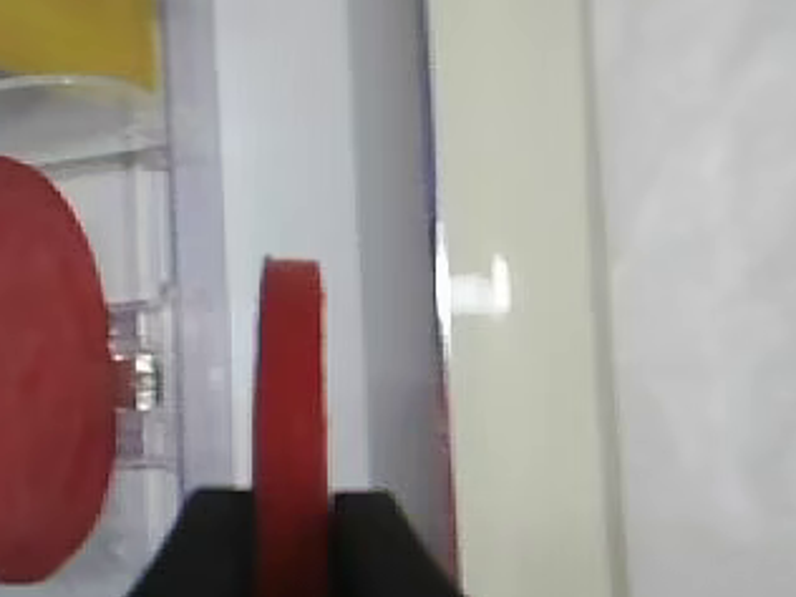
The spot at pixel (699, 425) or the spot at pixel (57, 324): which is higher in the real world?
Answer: the spot at pixel (57, 324)
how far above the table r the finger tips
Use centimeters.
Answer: 15.0 cm
